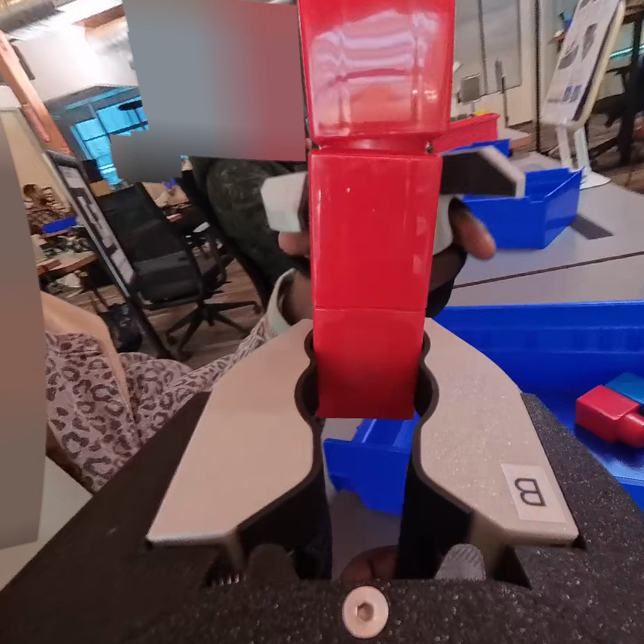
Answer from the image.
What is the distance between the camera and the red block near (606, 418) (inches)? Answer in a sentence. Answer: Relative to the camera, the red block near (606, 418) sits at a depth of 11.8 in.
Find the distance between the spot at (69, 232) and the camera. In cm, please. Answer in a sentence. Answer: The z-distance from the camera to the spot at (69, 232) is 322.4 cm.
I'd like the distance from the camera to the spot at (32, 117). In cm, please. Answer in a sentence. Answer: The camera is separated from the spot at (32, 117) by 518.5 cm.
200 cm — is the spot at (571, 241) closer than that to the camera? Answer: yes
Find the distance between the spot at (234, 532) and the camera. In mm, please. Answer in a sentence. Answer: The depth of the spot at (234, 532) is 63 mm.
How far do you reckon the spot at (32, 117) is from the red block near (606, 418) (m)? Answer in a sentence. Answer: From the spot at (32, 117) to the red block near (606, 418) it is 6.507 m.
